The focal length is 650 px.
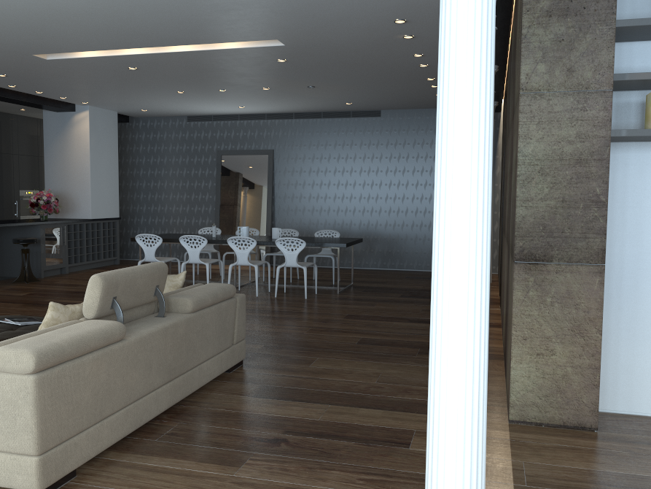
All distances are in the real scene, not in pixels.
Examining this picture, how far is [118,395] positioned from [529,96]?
9.52 ft

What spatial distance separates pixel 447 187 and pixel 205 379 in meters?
3.13

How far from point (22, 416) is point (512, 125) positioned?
4.11 meters

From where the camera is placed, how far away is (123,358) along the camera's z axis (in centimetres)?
352

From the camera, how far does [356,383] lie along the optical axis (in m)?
4.82

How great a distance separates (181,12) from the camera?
5701 millimetres

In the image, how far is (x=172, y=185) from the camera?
13331mm

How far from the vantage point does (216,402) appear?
433 cm

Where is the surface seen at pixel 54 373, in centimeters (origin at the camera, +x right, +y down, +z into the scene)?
(-125, 60, 295)

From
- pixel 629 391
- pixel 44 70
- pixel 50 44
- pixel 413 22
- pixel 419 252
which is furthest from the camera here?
pixel 419 252

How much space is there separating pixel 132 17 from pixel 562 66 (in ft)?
12.8

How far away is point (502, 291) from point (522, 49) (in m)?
3.73

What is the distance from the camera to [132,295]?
12.9 ft

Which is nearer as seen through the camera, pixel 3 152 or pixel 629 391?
pixel 629 391

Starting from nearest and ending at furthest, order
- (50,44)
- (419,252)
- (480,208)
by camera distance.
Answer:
(480,208) → (50,44) → (419,252)

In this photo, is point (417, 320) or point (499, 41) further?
point (417, 320)

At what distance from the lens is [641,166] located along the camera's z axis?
411cm

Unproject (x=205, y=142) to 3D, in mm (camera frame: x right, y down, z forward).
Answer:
(-2443, -2064, 13075)

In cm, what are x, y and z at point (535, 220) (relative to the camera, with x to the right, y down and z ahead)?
(125, -14, 390)

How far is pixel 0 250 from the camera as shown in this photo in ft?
35.2

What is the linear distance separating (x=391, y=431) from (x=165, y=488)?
140 centimetres

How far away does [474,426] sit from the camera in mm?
1950
